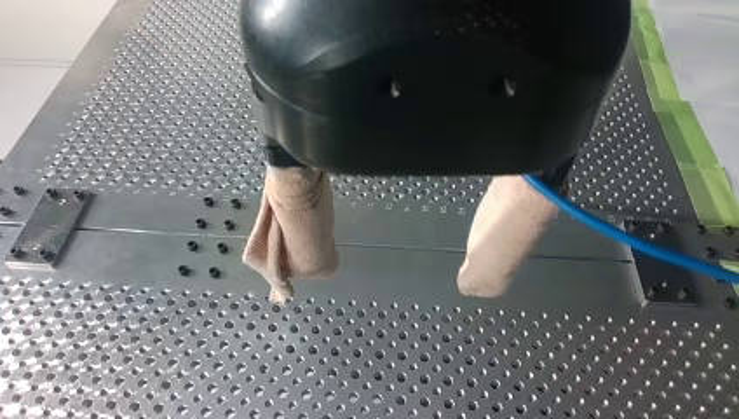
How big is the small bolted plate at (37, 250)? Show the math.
Physical size ~ 9.8 cm
Edge pixels: (27, 267), (73, 191)
Size in the image = sqrt((73 - 27)**2 + (267 - 191)**2) = 89 px
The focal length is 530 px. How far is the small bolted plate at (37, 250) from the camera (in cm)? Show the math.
Distance from the camera = focal length * physical size / size in the image = 530 * 9.8 / 89 = 58.4 cm
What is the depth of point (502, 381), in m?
0.46
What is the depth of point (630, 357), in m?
0.47
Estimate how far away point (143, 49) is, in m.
0.76
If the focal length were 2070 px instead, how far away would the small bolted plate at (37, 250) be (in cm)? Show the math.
Distance from the camera = focal length * physical size / size in the image = 2070 * 9.8 / 89 = 227.9 cm
